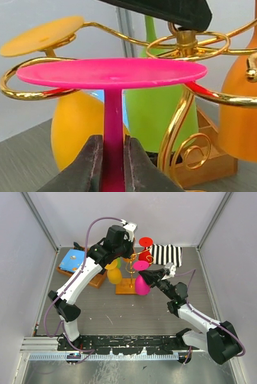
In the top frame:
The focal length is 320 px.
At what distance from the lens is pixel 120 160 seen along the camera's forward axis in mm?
123

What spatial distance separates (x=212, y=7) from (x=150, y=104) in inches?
17.47

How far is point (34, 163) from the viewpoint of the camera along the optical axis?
0.67 meters

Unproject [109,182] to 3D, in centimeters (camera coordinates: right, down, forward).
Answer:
(-0.7, 3.3, 12.1)

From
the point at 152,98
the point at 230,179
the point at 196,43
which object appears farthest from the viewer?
the point at 230,179

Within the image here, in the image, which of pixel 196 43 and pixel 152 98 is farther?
pixel 152 98

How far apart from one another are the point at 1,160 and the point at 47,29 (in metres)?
0.51

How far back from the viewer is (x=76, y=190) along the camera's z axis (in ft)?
0.27

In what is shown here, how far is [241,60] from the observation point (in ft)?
1.01

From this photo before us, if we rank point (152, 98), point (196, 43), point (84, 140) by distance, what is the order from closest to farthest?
1. point (196, 43)
2. point (84, 140)
3. point (152, 98)

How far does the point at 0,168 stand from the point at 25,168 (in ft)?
0.19

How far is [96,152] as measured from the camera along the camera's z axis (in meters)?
0.12

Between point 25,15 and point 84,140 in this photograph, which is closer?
point 84,140

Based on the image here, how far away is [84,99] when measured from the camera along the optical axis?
293 millimetres

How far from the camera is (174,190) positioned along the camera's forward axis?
0.08m

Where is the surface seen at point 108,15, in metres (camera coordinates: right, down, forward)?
(-0.057, -0.228, 0.916)

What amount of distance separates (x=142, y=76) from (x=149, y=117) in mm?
222

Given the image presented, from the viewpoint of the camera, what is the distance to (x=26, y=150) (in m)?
0.72

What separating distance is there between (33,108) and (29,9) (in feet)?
0.84

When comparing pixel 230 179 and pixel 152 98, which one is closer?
pixel 152 98

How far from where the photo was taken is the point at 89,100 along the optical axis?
29.5 cm

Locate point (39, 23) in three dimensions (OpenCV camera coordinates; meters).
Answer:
(-0.222, -0.181, 0.801)

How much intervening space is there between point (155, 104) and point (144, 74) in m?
0.21
